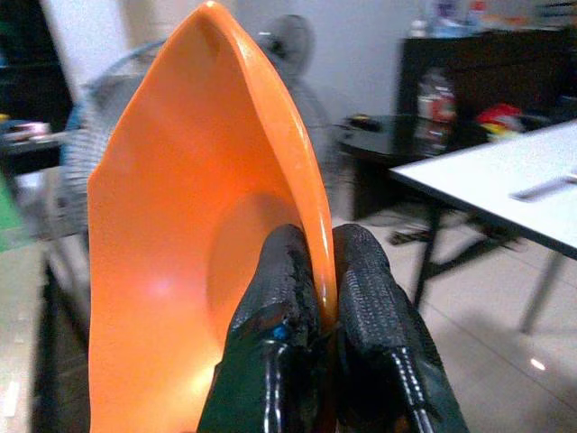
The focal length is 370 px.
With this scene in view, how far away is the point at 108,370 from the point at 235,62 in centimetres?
15.6

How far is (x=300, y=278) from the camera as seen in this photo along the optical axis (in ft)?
0.221

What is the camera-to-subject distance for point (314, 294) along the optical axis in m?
0.067

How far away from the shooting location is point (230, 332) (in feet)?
0.204

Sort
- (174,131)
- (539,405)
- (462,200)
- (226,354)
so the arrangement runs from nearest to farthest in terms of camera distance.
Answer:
1. (226,354)
2. (174,131)
3. (462,200)
4. (539,405)

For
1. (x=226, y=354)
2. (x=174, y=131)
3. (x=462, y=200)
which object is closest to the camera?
(x=226, y=354)

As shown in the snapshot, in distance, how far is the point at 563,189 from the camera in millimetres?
512

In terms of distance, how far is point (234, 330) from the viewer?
61 mm

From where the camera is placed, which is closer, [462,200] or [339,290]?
[339,290]

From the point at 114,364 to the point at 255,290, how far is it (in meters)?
0.145

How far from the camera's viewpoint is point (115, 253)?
0.604 ft

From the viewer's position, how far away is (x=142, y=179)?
170mm

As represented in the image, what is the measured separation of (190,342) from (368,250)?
5.11 inches

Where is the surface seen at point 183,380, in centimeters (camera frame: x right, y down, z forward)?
(-4.9, 7.7, 16.8)

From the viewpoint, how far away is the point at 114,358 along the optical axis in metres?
0.175

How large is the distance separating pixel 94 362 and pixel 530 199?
0.542 m

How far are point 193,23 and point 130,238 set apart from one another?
0.383ft

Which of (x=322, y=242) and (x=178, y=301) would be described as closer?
(x=322, y=242)

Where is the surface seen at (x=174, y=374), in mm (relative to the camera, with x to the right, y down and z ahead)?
(-54, 76, 170)

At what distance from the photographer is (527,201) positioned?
1.622 feet

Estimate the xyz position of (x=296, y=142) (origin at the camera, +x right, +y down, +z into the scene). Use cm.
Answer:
(0.2, -1.5, 7.6)

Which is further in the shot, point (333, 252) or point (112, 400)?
point (112, 400)

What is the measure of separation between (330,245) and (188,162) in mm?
104
